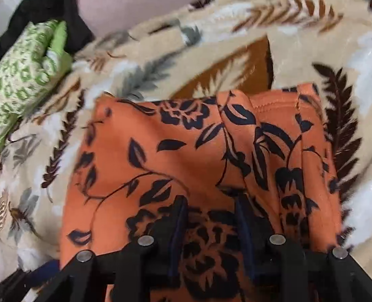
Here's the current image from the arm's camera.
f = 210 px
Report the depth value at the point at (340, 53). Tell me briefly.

Roughly 16.2 cm from the viewpoint.

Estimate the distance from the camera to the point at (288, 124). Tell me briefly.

12.7 cm from the camera.

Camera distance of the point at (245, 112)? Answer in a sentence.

It's 14.0 cm away.

